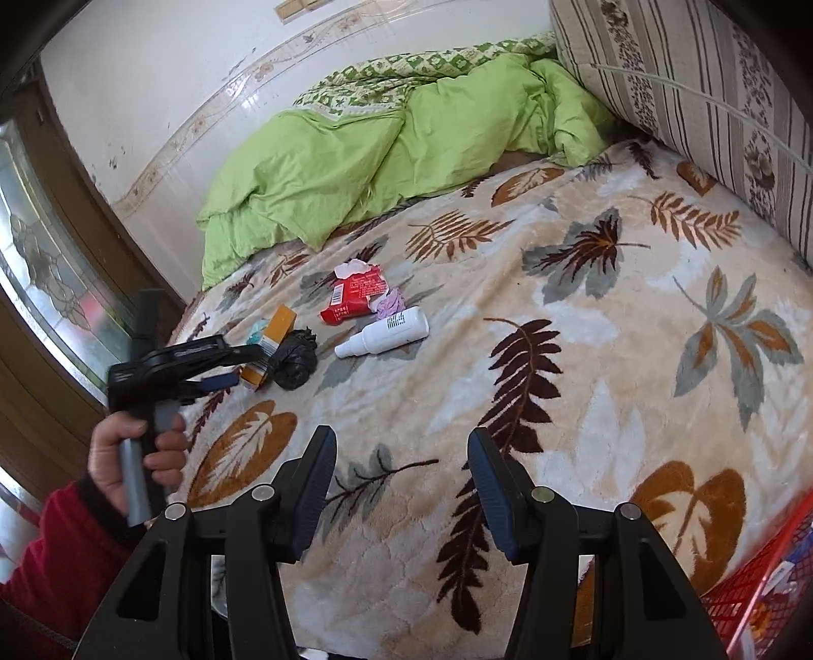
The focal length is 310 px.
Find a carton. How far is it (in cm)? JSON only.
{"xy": [272, 345], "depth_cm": 33.7}
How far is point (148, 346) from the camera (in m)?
0.215
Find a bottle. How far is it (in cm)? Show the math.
Position in the image: (383, 332)
Edge pixels: (376, 321), (386, 351)
Span in pixels = √((386 − 376)² + (351 − 321)²) = 32 px
Real span ≈ 3.0 cm
Depth = focal length × real span ÷ span in pixels = 310 × 3.0 ÷ 32 = 29.1 cm
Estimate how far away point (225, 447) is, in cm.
29.9
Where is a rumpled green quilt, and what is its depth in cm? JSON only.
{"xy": [354, 153], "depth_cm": 53.6}
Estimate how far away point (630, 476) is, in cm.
13.1
